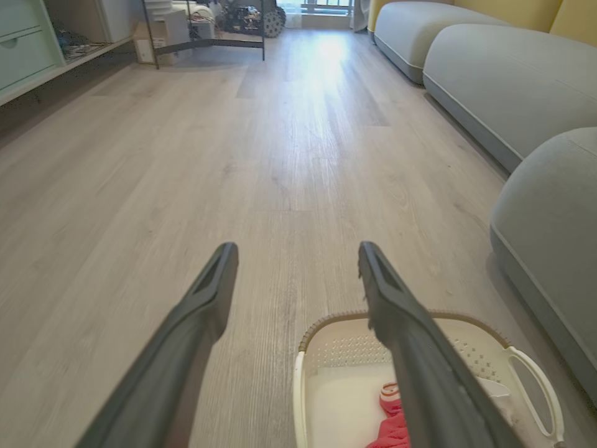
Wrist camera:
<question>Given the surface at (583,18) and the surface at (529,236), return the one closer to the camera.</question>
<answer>the surface at (529,236)</answer>
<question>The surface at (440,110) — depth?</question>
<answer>1.48 metres</answer>
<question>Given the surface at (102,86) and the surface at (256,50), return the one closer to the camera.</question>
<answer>the surface at (102,86)</answer>
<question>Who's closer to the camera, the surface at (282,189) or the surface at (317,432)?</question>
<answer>the surface at (317,432)</answer>
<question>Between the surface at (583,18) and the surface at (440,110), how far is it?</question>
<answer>0.72 metres</answer>
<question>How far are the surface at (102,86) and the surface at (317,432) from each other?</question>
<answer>2.02 metres</answer>
